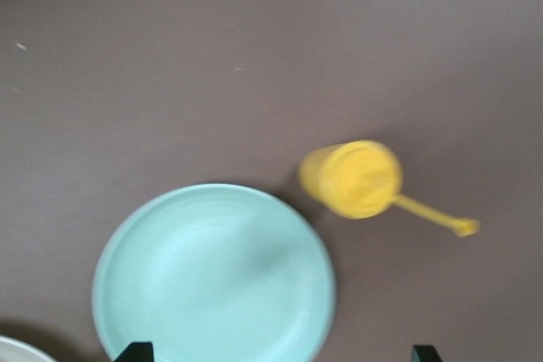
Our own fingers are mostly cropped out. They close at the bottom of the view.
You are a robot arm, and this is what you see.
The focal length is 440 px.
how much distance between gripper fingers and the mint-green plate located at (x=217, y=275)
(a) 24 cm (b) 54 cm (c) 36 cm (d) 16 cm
a
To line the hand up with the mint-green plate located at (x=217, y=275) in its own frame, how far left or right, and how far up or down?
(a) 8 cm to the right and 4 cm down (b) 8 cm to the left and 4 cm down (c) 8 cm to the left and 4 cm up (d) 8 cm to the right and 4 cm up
b
